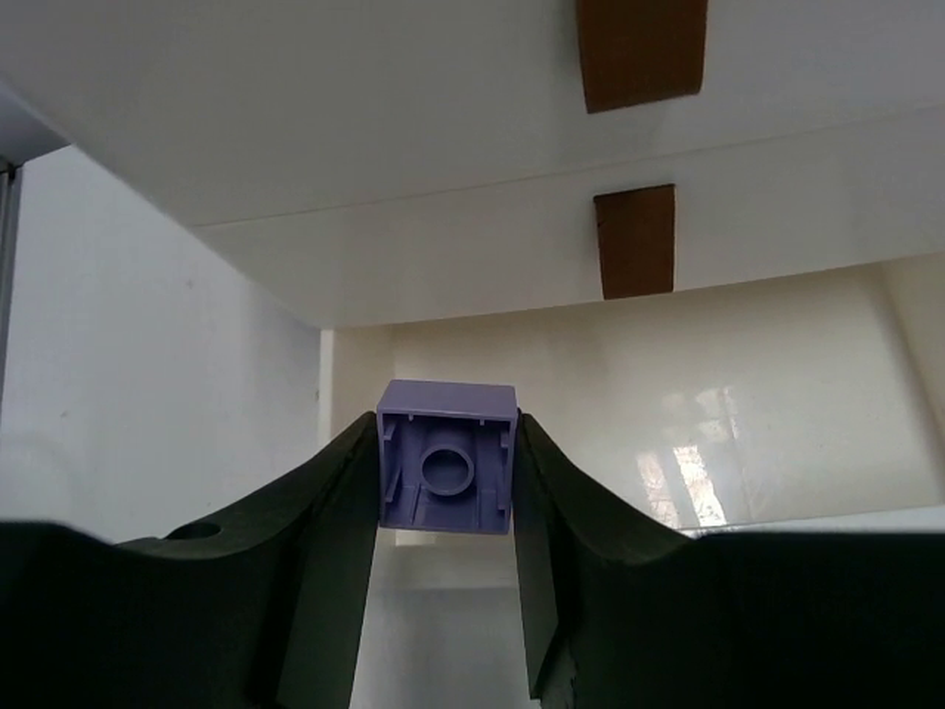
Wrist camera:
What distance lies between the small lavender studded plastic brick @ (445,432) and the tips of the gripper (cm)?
1.5 centimetres
